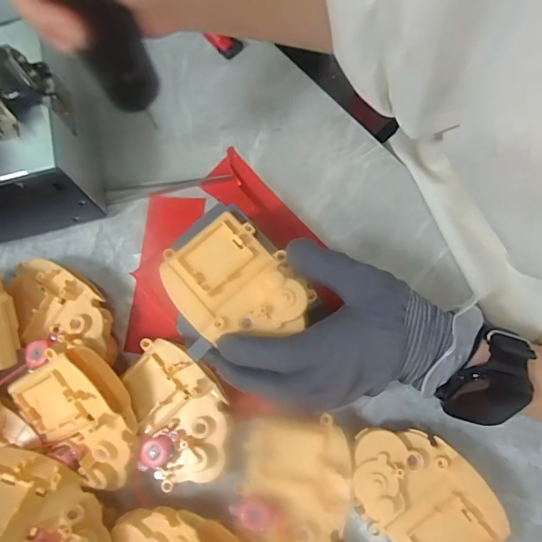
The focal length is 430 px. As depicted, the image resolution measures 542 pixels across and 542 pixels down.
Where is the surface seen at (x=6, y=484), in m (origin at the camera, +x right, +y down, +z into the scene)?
(-0.162, 0.130, 0.247)

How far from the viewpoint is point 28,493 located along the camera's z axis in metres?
0.24

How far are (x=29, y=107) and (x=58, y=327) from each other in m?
0.15

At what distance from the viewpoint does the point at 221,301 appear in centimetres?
27.6

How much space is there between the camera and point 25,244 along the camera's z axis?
361 millimetres

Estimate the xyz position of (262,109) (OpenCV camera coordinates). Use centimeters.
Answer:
(-0.8, -13.5, 38.4)

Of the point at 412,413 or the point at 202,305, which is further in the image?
the point at 412,413

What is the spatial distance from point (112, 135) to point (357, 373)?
0.28 m

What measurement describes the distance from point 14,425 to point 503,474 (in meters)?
0.34

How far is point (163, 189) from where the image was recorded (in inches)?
14.31

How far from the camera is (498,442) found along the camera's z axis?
29.8 cm

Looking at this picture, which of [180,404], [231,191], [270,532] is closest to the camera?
[270,532]

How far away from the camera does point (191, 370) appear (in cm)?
29.1

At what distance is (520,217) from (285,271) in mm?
145

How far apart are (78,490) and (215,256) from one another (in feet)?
0.58

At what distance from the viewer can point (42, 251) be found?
0.36m

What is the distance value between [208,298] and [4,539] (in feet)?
0.60

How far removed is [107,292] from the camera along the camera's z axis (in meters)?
0.35

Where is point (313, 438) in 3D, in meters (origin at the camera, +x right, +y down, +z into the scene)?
(0.028, 0.110, 0.278)

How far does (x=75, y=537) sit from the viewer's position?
0.768ft

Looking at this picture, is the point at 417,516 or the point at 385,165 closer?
the point at 417,516

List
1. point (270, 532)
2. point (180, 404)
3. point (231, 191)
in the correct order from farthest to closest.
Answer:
1. point (231, 191)
2. point (180, 404)
3. point (270, 532)
